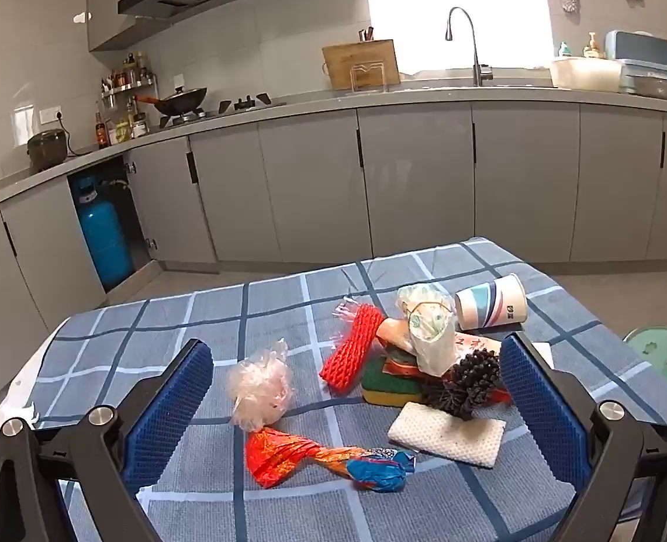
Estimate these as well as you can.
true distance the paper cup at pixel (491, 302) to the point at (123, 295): 6.2 feet
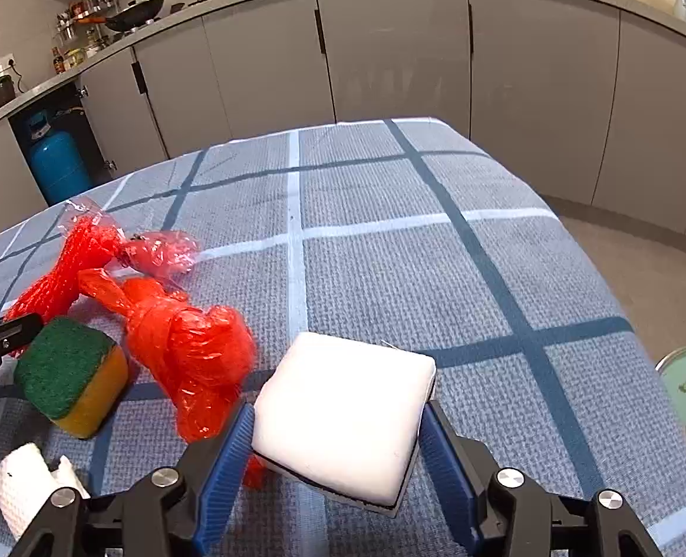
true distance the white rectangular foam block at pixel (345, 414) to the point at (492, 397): 0.2 feet
